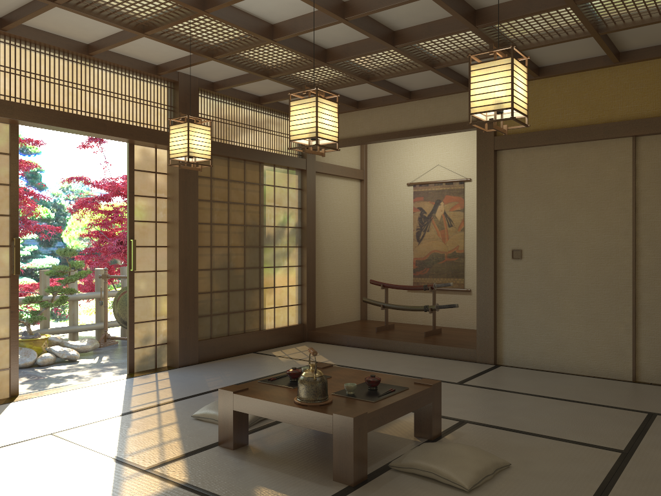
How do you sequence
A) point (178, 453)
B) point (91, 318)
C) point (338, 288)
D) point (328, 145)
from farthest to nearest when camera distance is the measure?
point (91, 318), point (338, 288), point (328, 145), point (178, 453)

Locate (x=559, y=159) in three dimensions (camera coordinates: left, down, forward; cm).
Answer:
(-225, -86, 561)

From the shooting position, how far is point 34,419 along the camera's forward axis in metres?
4.03

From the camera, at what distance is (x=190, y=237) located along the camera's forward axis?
5.90 meters

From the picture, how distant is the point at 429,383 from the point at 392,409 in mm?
504

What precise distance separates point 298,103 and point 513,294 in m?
3.46

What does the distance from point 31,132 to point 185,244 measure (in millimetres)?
6802

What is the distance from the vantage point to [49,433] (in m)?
3.72

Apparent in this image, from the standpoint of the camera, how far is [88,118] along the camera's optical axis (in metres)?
5.01

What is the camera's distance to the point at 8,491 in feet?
9.32

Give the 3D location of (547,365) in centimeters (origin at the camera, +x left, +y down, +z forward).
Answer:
(-215, 117, 568)

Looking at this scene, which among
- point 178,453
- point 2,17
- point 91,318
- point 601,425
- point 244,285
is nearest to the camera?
point 178,453

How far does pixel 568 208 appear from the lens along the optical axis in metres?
5.56

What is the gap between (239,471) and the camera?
3.09 metres

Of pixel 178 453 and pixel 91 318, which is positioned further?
pixel 91 318

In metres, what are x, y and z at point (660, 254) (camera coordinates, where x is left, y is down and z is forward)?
(-2.95, 0.05, 5.12)

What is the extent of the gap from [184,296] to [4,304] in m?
1.68

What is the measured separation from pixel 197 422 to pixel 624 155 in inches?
172

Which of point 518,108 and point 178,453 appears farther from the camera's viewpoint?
point 178,453

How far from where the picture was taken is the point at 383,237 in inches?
331

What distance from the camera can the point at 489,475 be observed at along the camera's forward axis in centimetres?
296

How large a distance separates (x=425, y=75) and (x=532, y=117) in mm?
1165

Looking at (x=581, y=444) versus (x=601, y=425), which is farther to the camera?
(x=601, y=425)
